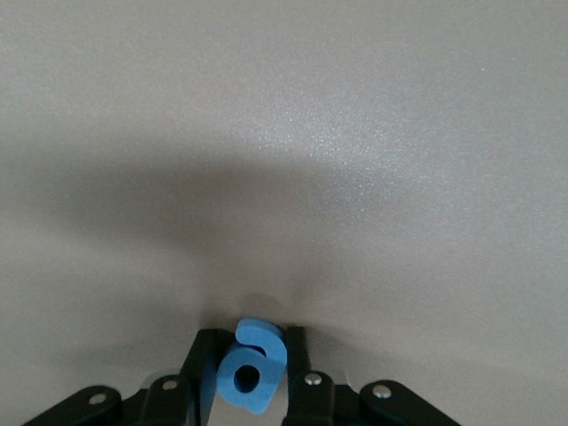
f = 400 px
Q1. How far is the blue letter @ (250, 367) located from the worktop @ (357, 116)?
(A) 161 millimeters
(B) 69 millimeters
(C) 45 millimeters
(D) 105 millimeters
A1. (D)

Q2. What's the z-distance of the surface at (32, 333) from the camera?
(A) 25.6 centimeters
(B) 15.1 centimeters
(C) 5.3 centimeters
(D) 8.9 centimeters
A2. (B)

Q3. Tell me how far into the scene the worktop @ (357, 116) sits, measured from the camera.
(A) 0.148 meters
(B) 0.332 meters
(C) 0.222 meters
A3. (A)

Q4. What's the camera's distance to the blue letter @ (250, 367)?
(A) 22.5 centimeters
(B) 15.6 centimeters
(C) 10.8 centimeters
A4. (B)

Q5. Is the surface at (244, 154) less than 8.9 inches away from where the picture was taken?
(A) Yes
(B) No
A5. (A)

